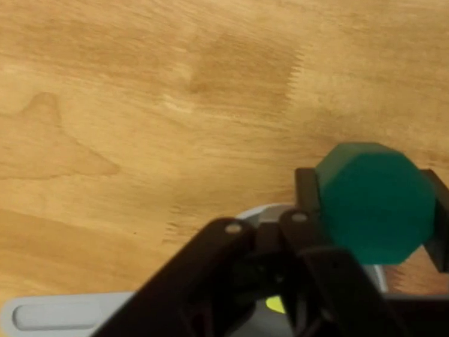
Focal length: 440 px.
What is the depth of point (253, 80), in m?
0.248
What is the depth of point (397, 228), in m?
0.140
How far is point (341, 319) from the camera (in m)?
0.079
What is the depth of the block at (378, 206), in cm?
15.2
